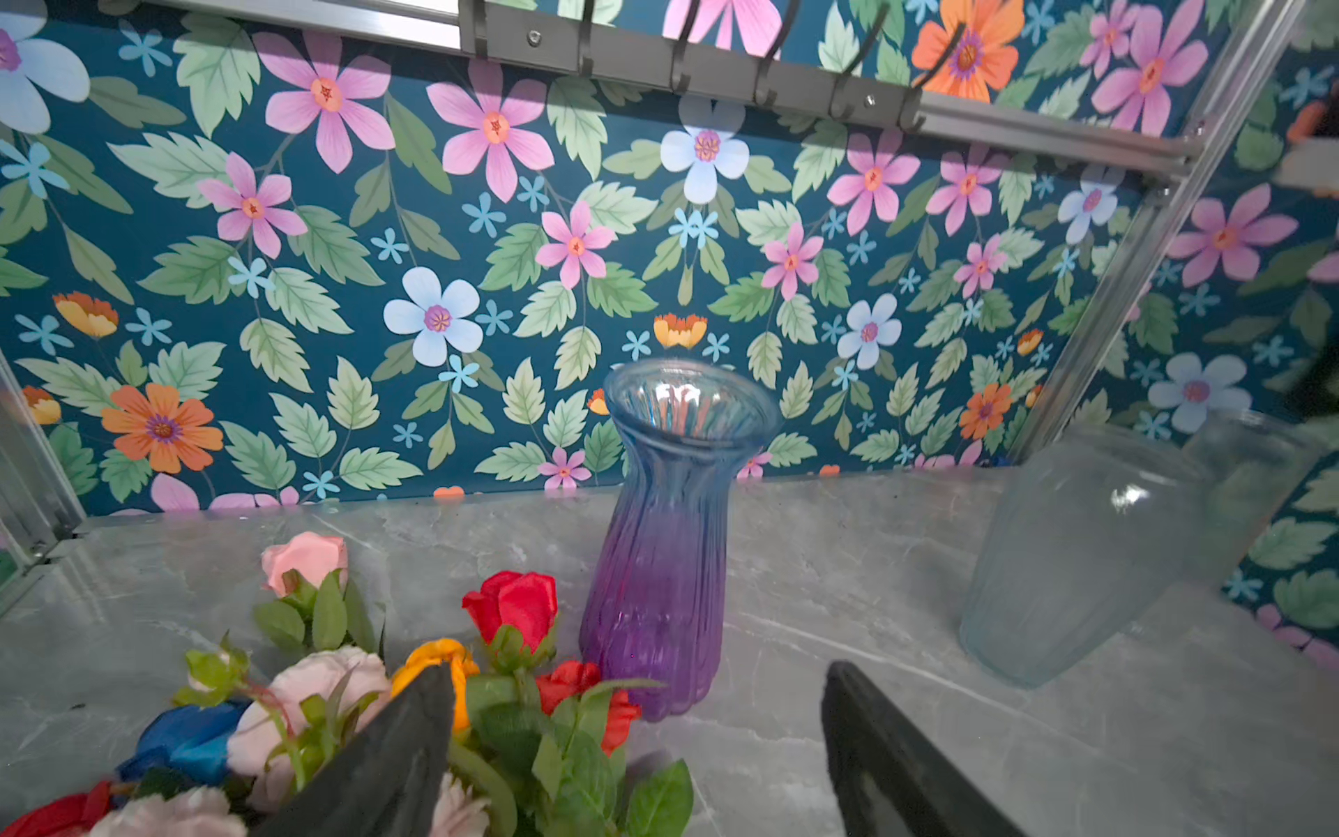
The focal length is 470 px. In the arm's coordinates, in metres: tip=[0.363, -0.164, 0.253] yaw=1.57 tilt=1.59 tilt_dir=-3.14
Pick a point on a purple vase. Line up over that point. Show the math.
Purple vase: pixel (639, 637)
Where the gripper would land: below the image
Offset right in the image ≈ 0.019 m
Offset up in the image ≈ 0.151 m
Image right, in the arm's axes = (cos(yaw), sin(yaw)) = (cos(1.57), sin(1.57)) = (0.001, 1.000)
Image up, in the arm's axes = (-sin(yaw), cos(yaw)) = (-1.000, 0.001)
Move = offset right · image right + offset up · image up = 0.019 · (0.001, 1.000) + 0.151 · (-1.000, 0.001) = (-0.151, 0.019) m
Goal = tip + move = (0.363, -0.164) + (-0.151, 0.019) = (0.212, -0.145) m
Distance to move = √((-0.151)² + 0.019²) = 0.152 m
Lined up before moving (within 0.02 m)? 0.152 ≥ 0.02, so no
